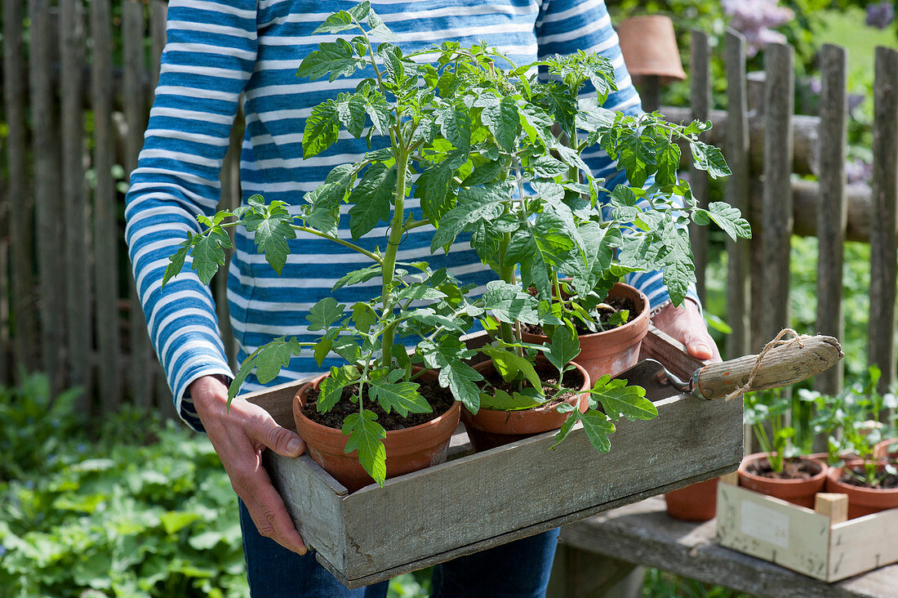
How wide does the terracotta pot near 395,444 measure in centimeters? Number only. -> 14
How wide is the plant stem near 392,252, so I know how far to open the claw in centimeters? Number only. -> 1
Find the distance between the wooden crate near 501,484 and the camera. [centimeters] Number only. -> 134
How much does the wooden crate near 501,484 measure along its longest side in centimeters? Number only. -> 46
